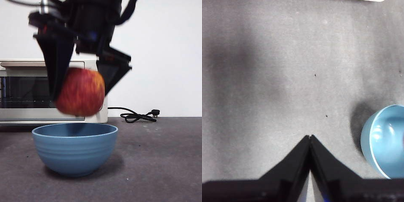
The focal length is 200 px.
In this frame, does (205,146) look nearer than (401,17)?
Yes

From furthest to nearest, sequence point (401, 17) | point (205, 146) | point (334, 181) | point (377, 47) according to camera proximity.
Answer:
1. point (401, 17)
2. point (377, 47)
3. point (205, 146)
4. point (334, 181)

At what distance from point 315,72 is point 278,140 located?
0.130 meters

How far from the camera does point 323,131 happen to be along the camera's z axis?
321 mm

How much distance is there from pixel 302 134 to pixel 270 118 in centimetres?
5.6

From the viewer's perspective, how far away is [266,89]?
30.4cm

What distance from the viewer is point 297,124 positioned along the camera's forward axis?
12.16 inches

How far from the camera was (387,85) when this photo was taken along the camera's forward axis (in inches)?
14.99

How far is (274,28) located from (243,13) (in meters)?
0.052

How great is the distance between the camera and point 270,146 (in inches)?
11.41

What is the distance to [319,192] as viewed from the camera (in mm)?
92

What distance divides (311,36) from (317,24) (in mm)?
27

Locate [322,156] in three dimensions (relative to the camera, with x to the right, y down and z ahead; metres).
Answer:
(0.010, 0.028, 0.097)

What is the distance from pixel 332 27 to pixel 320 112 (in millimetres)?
164

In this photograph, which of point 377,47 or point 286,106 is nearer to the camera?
point 286,106

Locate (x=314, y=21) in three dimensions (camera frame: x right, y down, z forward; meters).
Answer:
(0.020, -0.143, 0.353)

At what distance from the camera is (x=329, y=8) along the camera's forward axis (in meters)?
0.369

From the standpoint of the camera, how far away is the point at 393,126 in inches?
14.06

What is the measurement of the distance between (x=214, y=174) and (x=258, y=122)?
8.6 cm

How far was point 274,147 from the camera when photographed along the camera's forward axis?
292 mm

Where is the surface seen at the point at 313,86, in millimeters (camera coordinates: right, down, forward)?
(18, -25, 330)

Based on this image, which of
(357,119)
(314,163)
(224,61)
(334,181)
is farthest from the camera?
(357,119)

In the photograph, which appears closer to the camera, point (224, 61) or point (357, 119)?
point (224, 61)
